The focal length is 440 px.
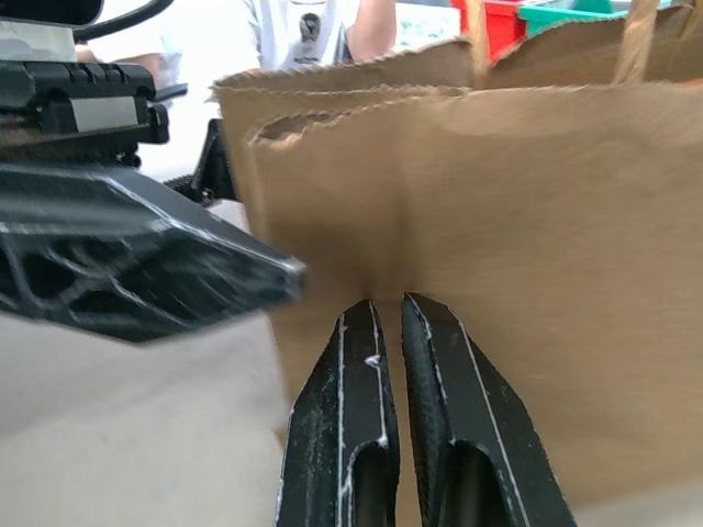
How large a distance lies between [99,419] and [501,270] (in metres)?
0.186

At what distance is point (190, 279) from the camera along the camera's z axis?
0.077m

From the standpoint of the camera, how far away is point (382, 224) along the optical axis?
8.9 centimetres

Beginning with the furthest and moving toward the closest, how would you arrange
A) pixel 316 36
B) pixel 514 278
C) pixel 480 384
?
pixel 316 36 > pixel 514 278 > pixel 480 384

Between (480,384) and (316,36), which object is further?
(316,36)

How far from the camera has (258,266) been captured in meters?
0.080

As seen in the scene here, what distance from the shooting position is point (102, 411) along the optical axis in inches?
7.62

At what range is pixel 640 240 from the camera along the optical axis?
0.088 metres

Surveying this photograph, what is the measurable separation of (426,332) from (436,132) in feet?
0.122

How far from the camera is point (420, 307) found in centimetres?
8.3

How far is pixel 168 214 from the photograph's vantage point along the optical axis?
0.245 ft

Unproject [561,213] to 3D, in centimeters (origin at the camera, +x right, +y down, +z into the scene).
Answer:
(4.4, -1.0, 8.7)

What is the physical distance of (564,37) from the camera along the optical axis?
118 mm

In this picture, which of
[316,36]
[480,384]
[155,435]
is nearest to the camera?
[480,384]

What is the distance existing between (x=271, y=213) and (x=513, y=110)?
0.050 m

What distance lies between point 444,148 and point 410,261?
24mm

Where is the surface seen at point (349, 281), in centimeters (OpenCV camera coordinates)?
(0.1, 0.4, 9.4)

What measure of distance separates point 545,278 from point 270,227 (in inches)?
2.34

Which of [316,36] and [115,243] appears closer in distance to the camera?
[115,243]

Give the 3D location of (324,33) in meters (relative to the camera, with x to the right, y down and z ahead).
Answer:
(-0.046, -0.496, 0.927)

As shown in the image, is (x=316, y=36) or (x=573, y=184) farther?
(x=316, y=36)

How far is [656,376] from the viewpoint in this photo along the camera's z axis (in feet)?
0.336
